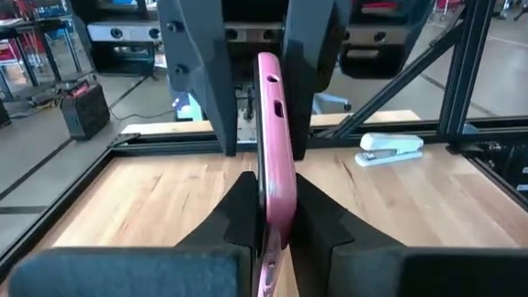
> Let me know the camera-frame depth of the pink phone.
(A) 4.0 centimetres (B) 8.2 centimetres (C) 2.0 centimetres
(B) 8.2 centimetres
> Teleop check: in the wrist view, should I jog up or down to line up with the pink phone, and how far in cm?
Up by 1.6 centimetres
